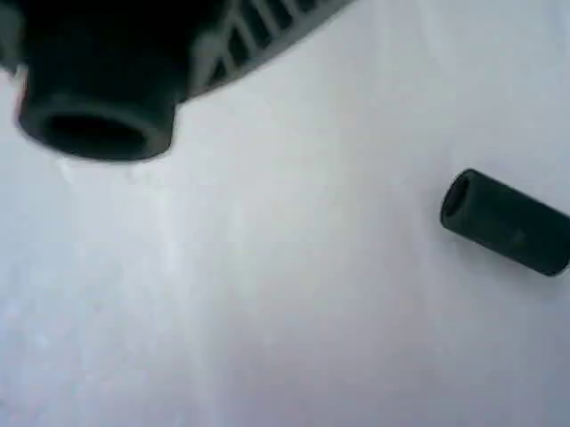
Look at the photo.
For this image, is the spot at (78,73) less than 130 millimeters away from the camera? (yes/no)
yes
